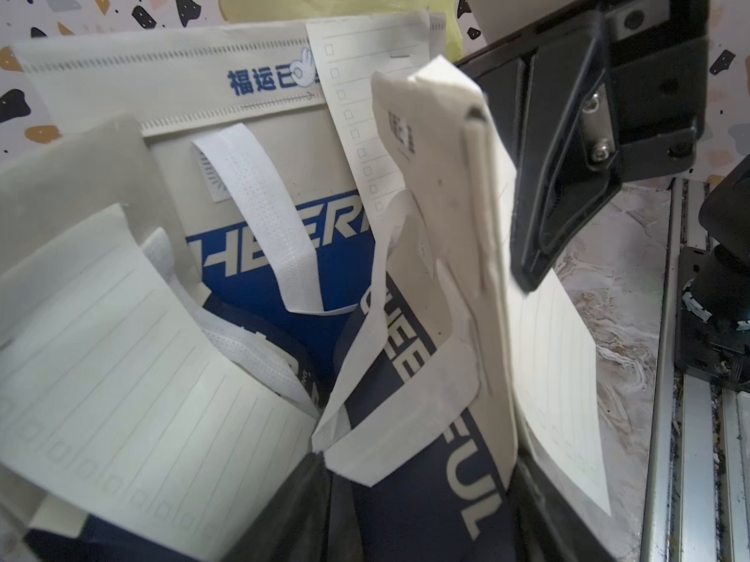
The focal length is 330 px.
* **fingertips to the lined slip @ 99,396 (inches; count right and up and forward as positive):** -3.8, +0.5, +0.5
